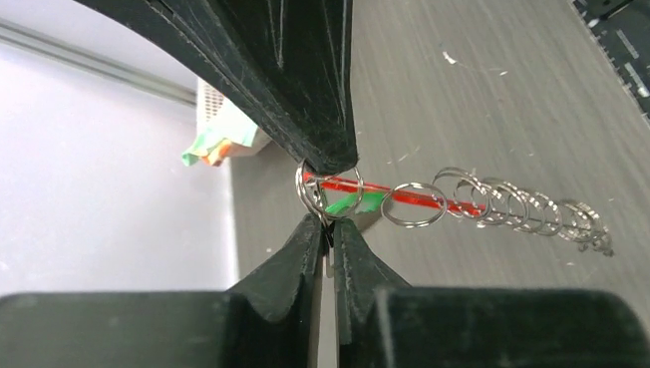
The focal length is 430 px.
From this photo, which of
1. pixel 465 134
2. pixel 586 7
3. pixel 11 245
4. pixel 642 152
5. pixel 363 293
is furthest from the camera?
pixel 11 245

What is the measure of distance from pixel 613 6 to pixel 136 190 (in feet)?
2.63

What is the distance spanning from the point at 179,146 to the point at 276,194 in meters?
0.29

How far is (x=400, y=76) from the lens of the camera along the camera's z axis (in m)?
0.64

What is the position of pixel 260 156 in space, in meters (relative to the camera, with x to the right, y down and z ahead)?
(-0.131, -0.058, 0.887)

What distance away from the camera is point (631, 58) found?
41.0 cm

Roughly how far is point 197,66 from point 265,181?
72.7cm

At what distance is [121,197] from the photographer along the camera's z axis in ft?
2.66

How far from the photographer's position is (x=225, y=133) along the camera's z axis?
2.419ft

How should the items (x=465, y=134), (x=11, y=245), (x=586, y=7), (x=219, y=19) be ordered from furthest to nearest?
(x=11, y=245) > (x=465, y=134) > (x=586, y=7) > (x=219, y=19)

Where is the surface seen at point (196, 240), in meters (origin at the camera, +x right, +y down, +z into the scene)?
(-0.258, 0.114, 0.875)

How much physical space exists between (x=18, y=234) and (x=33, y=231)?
0.02 meters

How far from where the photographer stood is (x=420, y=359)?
35 mm

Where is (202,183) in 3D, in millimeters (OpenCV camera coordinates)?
(-267, -3, 950)

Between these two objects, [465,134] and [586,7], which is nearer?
[586,7]

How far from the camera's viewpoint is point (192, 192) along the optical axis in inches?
36.27

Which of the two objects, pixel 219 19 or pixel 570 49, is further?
pixel 570 49

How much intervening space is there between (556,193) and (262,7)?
409 millimetres

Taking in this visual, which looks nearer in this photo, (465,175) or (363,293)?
(363,293)

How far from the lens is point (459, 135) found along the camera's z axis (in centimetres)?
54.2

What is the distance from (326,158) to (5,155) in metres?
0.79

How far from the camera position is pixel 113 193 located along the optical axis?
80.4 cm

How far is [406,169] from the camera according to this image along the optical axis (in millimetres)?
597
